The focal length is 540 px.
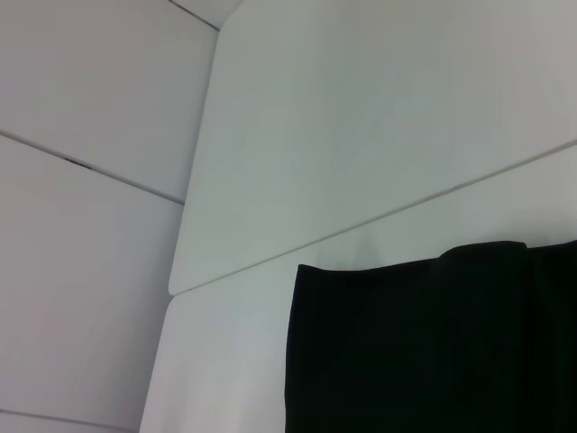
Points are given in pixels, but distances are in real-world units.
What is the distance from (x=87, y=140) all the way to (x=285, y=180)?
39.5cm

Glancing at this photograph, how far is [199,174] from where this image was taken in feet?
3.188

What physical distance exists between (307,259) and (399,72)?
22.5cm

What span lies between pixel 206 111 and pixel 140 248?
11.52 inches

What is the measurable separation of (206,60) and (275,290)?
61.9 centimetres

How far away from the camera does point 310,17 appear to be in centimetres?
80.8

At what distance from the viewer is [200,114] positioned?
1.060 metres

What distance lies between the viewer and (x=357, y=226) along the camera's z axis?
0.559 meters

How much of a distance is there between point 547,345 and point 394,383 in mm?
138

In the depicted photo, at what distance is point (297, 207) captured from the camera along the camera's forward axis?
0.666 metres

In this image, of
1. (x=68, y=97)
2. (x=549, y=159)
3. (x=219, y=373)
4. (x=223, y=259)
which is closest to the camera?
(x=549, y=159)

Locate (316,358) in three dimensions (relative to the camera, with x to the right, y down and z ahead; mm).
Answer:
(23, 138, 538)

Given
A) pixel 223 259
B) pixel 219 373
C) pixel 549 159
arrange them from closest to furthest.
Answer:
pixel 549 159 < pixel 219 373 < pixel 223 259

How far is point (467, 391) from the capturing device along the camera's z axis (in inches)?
15.45

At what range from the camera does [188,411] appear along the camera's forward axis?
720mm

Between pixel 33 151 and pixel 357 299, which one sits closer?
pixel 357 299

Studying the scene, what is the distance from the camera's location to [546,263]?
35.8 cm

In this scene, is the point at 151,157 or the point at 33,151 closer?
the point at 33,151

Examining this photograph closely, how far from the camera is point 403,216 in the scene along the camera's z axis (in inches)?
19.96

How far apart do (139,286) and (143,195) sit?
15.9 centimetres

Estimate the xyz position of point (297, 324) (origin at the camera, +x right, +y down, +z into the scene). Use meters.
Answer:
(0.003, 0.108, 0.560)

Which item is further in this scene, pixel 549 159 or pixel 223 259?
pixel 223 259

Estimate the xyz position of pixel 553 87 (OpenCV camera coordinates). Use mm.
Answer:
(198, -101, 421)
